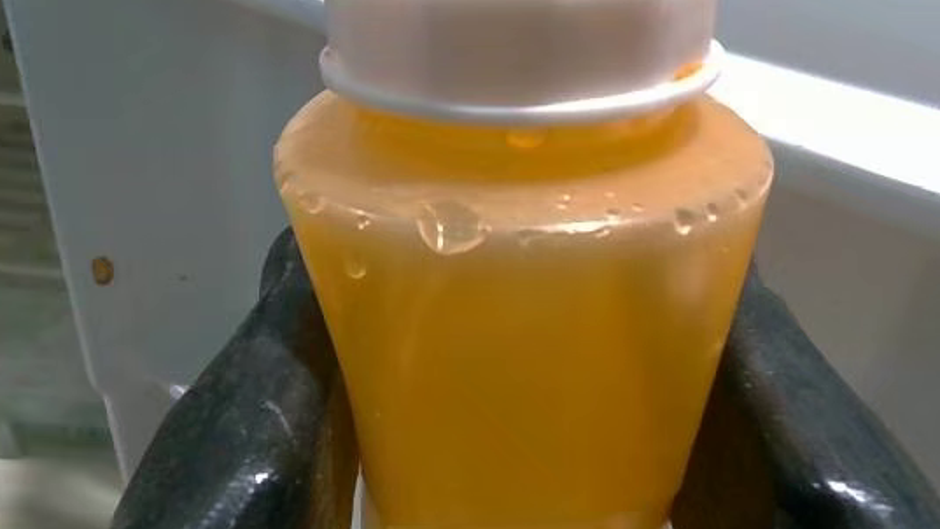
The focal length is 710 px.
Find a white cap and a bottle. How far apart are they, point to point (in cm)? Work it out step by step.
White cap: at (471, 21), depth ≈ 5.5 cm
Bottle: at (526, 200), depth ≈ 5.6 cm
Gap across the image ≈ 1.4 cm
Depth gap = 5.6 − 5.5 = 0.1 cm
Straight-line distance = √(gap across the image² + depth gap²) = √(1.4² + 0.1²) = 1.4 cm
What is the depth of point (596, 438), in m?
0.06
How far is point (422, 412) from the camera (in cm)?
6.3
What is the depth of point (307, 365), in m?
0.06
